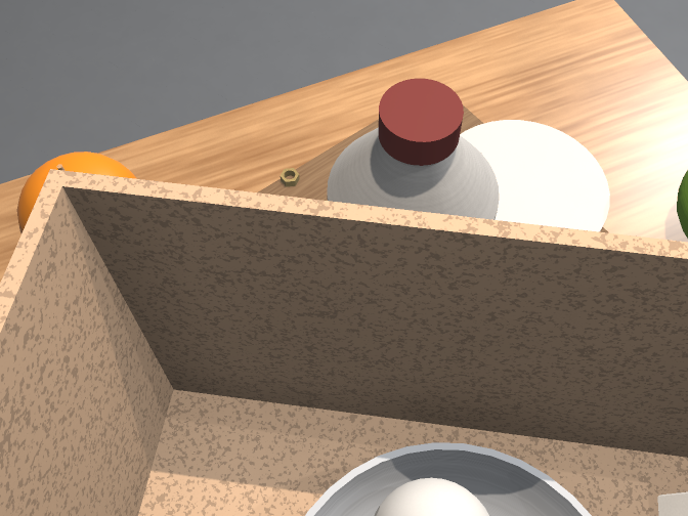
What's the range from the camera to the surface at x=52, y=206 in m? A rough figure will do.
0.23

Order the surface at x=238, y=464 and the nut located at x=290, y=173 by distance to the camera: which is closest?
surface at x=238, y=464

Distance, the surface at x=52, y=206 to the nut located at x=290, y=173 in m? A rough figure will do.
0.23

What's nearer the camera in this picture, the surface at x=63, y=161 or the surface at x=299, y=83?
surface at x=63, y=161

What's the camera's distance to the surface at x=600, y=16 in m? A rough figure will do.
0.52

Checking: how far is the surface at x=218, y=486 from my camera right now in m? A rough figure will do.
0.36

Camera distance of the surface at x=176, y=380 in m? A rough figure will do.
0.37

